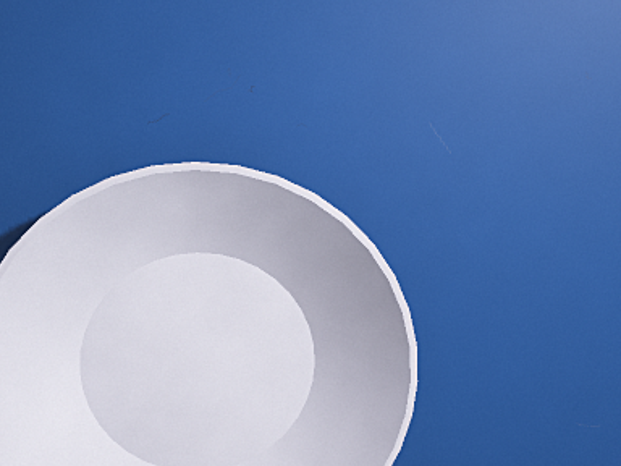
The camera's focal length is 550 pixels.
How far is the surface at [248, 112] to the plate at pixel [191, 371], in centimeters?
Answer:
approximately 11.5 cm
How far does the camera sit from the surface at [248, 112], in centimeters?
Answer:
approximately 22.7 cm
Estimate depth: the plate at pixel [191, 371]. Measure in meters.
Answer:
approximately 0.240 m
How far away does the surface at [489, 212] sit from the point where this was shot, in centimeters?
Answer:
approximately 25.6 cm
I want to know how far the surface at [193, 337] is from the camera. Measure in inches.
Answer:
approximately 9.3 in
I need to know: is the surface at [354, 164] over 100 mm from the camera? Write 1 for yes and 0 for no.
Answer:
1
